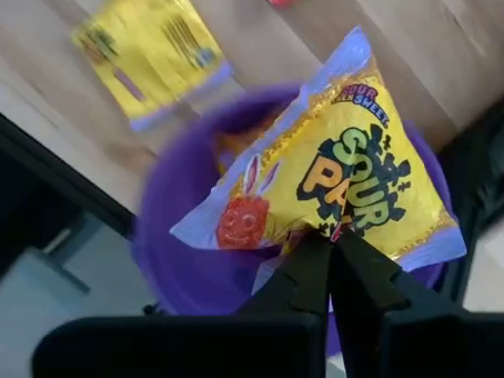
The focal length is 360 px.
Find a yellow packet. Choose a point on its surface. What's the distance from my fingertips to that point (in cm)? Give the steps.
Where the fingertips would meet: at (333, 239), depth ~ 10.9 cm
Yellow packet: at (149, 46), depth ~ 22.7 cm
Forward = object depth - fingertip depth = 22.7 - 10.9 = 11.8 cm
Right of the fingertips ~ -10.5 cm
Down from the fingertips ~ -10.2 cm
Total distance = sqrt(forward**2 + right**2 + down**2) = sqrt(11.8**2 + (-10.5)**2 + (-10.2)**2) = 18.8 cm
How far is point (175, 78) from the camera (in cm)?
23.7
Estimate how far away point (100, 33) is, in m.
0.22
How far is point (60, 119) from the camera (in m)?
0.25
